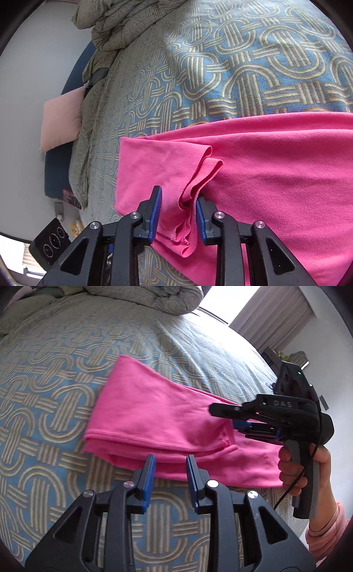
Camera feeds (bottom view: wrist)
Question: Tell me the distance between the camera and the pants located at x=154, y=418. Give it in mm.
Answer: 159 mm.

Question: Estimate depth: point x=262, y=506. Give it in mm.
Answer: 53 mm or so.

Question: distance from camera to point x=250, y=376, in mm?
Answer: I'd say 447 mm.

Question: How far back from the lens is point x=278, y=464, in mm?
Answer: Looks like 143 mm.

Question: Which object has the greater depth, point x=137, y=423 or point x=148, y=479?
Answer: It's point x=137, y=423.

